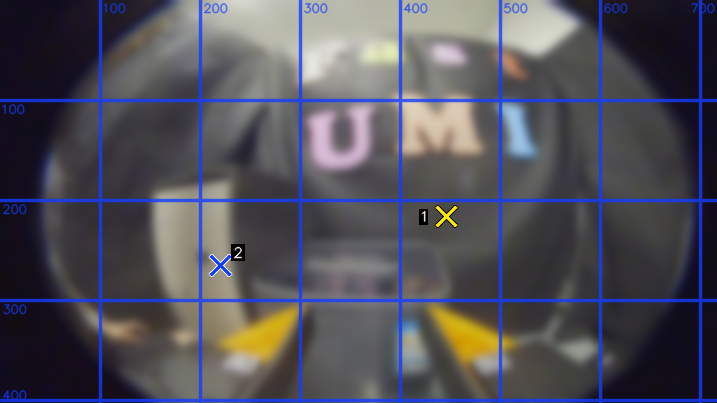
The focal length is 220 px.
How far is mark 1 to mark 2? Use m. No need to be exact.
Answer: 0.70 meters
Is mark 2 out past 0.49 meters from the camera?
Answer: no
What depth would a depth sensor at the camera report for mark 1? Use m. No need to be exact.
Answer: 0.73 meters
